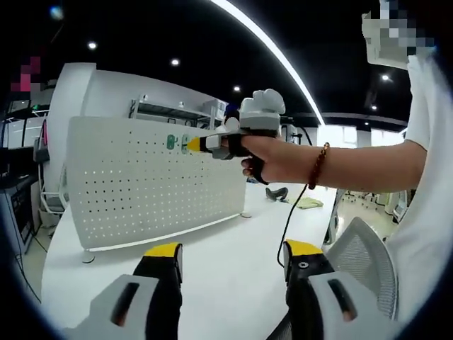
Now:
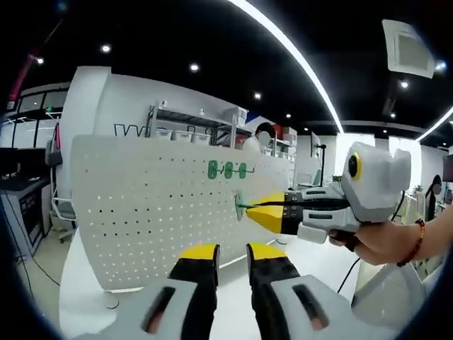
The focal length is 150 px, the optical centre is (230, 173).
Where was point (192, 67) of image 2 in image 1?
[173, 62]
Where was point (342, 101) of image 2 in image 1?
[323, 94]
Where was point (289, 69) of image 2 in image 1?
[267, 62]
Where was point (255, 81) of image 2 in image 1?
[234, 74]
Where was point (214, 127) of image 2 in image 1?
[193, 120]
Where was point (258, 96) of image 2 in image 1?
[237, 89]
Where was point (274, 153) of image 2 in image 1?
hidden
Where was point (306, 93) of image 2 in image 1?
[286, 86]
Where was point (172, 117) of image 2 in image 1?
[153, 111]
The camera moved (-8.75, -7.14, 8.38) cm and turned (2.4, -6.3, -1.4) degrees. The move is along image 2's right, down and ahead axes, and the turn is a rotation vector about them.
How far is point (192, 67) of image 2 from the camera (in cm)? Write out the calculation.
Same point in image 1: (173, 62)
Lens distortion: too large to triangulate
Depth by eye: about 201.0 cm
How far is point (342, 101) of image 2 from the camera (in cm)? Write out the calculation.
Same point in image 1: (323, 94)
Lens distortion: too large to triangulate
Depth by eye: about 279.2 cm
